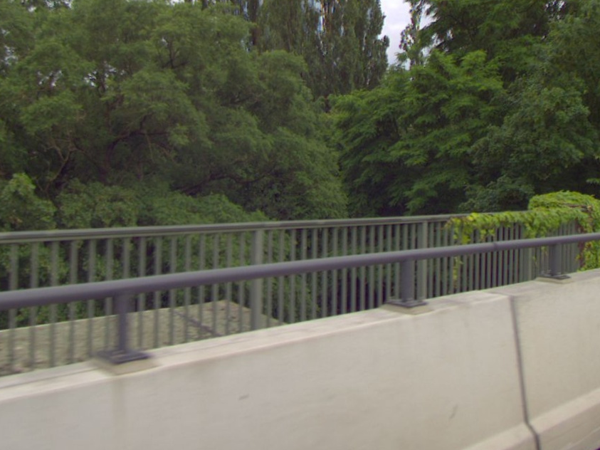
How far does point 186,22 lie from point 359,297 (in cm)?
1899

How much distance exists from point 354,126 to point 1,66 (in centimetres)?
1485

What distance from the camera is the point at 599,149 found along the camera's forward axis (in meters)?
20.6

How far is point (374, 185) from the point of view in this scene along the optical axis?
1214 inches

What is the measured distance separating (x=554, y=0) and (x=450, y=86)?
10.5m

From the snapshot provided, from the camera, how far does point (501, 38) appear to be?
97.5 feet

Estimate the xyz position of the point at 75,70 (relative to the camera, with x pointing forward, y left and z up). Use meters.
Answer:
(15.93, 5.29, 3.48)

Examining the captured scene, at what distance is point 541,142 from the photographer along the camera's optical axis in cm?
2095

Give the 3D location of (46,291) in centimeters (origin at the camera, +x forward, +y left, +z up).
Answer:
(1478, 545, -140)

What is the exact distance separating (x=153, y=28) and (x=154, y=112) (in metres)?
2.37

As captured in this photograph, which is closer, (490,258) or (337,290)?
(490,258)

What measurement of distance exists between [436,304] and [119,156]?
16149mm

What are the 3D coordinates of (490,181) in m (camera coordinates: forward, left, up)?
(24.92, -6.37, 1.43)

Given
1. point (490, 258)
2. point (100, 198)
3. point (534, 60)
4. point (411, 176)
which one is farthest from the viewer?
point (411, 176)

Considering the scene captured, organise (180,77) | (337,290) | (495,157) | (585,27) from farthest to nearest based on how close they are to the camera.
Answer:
(337,290), (495,157), (585,27), (180,77)

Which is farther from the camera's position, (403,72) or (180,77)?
(403,72)

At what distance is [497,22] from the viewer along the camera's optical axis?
28930mm

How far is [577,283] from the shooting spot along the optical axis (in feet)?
31.5

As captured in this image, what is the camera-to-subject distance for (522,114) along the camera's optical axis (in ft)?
70.7

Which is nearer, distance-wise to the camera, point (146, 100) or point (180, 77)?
point (146, 100)

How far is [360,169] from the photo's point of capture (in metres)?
31.3

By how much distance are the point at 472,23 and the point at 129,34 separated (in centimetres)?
1725

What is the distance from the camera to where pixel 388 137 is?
28952mm
